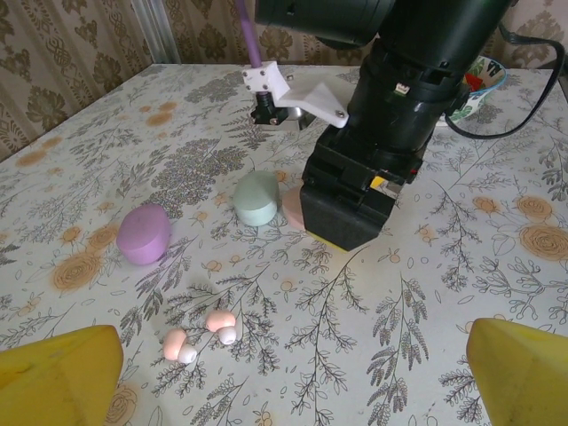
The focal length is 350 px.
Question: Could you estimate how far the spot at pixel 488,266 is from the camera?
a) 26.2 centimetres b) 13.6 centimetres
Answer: a) 26.2 centimetres

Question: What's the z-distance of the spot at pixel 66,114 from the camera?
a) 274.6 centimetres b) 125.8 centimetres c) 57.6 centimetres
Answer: c) 57.6 centimetres

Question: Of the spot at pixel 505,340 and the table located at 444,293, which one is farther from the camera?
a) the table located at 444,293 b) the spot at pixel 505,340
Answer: a) the table located at 444,293

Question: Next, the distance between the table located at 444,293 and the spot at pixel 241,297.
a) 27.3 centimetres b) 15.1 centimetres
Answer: b) 15.1 centimetres

